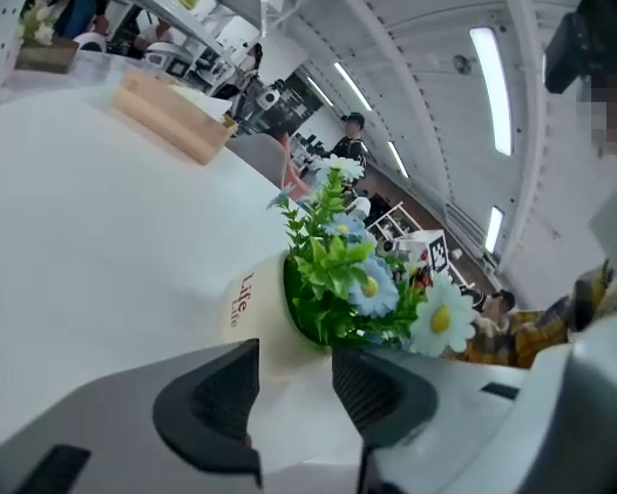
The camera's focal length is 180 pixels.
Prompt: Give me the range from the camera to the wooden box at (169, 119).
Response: 0.22 m

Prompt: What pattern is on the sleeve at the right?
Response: Plaid

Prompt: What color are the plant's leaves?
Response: Green

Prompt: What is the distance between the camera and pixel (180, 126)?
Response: 0.23 m

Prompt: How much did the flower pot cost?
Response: Can't tell from the photo

